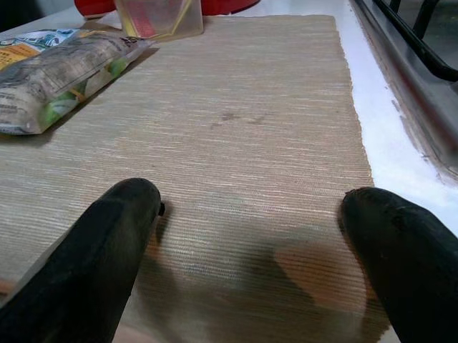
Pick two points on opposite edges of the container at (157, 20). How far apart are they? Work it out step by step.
True size ≈ 8.1 cm
Opposite edges: (121, 20), (202, 20)
Size in the image = 202 − 121 = 81 px
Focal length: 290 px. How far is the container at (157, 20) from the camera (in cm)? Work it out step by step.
Depth = focal length × true size / size in the image = 290 × 8.1 / 81 = 29.0 cm
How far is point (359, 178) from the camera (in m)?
0.122
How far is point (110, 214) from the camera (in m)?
0.071
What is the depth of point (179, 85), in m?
0.215
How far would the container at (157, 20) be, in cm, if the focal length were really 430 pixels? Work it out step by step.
Depth = focal length × true size / size in the image = 430 × 8.1 / 81 = 43.0 cm
